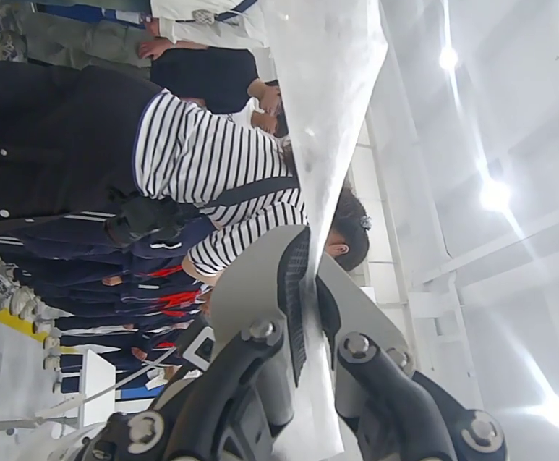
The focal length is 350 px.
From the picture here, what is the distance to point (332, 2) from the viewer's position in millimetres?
96

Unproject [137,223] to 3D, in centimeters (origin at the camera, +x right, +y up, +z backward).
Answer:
(-33.5, 1.5, -84.5)

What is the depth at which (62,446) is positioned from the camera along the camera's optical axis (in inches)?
10.00

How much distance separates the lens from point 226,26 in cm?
184.4

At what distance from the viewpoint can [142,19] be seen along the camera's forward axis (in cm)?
177.0

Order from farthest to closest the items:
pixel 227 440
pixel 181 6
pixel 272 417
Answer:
pixel 181 6
pixel 272 417
pixel 227 440

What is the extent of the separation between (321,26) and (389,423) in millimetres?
103

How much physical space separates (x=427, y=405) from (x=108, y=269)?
6.442ft

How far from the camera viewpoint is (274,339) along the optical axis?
3.38 inches

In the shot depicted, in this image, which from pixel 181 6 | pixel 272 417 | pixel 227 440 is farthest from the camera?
pixel 181 6

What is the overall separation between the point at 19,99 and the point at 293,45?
2.908 ft

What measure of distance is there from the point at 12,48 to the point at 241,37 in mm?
1139

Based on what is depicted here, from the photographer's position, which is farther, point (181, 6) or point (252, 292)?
point (181, 6)

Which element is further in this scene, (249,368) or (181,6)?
(181,6)

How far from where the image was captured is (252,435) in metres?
0.080

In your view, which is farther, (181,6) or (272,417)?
(181,6)

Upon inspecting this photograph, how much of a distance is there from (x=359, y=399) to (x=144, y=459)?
0.048 metres

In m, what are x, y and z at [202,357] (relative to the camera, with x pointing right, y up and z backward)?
(-0.062, -0.102, -0.277)

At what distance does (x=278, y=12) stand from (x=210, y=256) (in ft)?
2.541

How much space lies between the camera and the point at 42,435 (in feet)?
0.920

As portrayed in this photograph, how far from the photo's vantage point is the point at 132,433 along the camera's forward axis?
7.0 cm

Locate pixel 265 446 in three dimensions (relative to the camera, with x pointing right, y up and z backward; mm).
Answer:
(-4, -56, -86)

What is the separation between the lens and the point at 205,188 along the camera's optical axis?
0.805 metres
